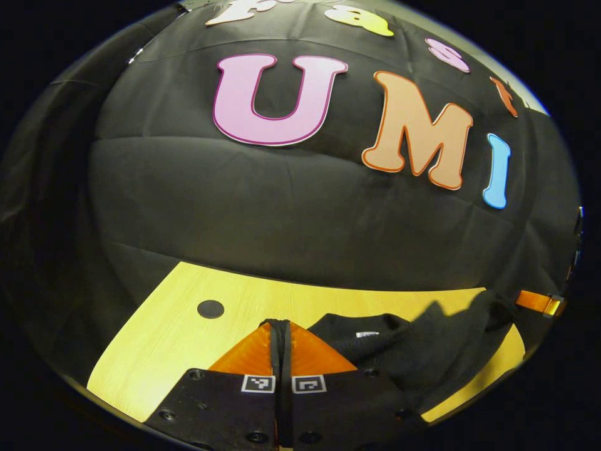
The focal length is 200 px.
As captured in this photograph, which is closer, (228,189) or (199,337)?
(199,337)

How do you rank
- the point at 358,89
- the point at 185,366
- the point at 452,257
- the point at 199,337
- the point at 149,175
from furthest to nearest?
the point at 452,257
the point at 149,175
the point at 358,89
the point at 199,337
the point at 185,366

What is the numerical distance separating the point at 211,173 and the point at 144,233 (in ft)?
0.897

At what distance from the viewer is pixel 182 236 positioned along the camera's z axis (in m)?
0.431

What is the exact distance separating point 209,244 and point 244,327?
249mm

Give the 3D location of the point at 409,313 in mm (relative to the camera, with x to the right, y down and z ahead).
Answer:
(274, 243, 392)

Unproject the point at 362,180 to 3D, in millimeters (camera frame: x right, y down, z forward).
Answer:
(138, -113, 414)

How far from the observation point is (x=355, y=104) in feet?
1.144

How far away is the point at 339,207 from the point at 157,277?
564 millimetres

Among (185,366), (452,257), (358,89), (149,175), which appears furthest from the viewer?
(452,257)

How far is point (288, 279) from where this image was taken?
0.489 meters

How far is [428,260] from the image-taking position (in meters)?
0.489

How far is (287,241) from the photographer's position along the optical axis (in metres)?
0.457

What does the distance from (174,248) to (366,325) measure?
49.9 centimetres

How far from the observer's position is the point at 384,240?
466 millimetres

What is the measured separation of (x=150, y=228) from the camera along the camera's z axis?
16.36 inches

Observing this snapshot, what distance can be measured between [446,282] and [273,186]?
659 mm

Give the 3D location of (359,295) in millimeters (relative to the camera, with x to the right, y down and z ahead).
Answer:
(146, 193, 441)

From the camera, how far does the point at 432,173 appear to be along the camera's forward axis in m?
0.397

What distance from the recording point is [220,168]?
39.4 centimetres

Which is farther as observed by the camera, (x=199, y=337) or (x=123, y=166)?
(x=123, y=166)

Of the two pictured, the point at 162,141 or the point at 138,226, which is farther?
the point at 138,226

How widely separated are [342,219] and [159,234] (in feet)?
1.529
